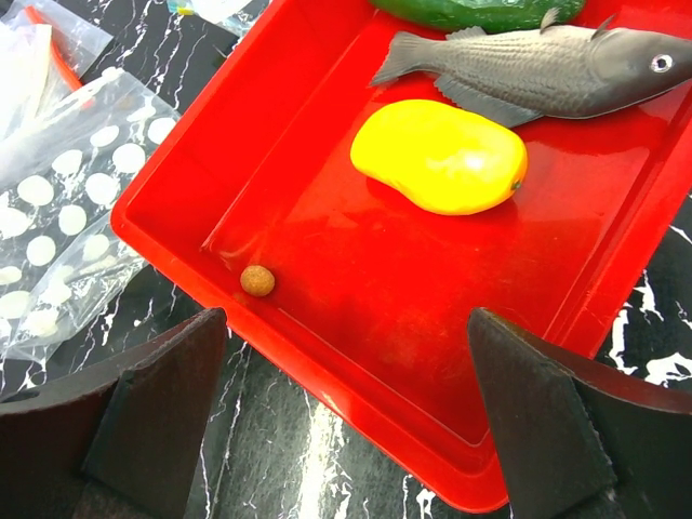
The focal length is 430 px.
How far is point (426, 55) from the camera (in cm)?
31.7
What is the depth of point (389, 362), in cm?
27.1
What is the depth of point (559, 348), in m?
0.103
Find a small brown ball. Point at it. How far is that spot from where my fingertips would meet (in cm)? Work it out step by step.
Where the fingertips would meet: pixel (345, 319), depth ≈ 14.9 cm
Small brown ball: pixel (257, 281), depth ≈ 29.9 cm
Ahead = object depth − fingertip depth = 29.9 − 14.9 = 15.0 cm
Right of the fingertips ≈ -6.3 cm
Down from the fingertips ≈ -0.7 cm
Straight-line distance = √(ahead² + right² + down²) = √(15.0² + (-6.3)² + (-0.7)²) = 16.3 cm
